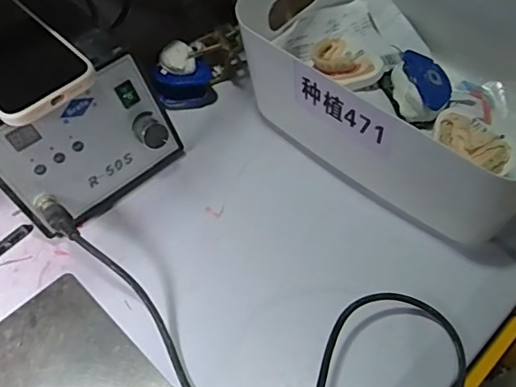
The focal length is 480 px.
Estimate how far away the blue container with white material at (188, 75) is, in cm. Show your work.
Endpoints: (180, 40), (180, 110)
Physical span ≈ 7.1 cm
Span in the image = 110 - 40 = 70 px
Distance from the camera = focal length * physical span / span in the image = 480 * 7.1 / 70 = 48.7 cm
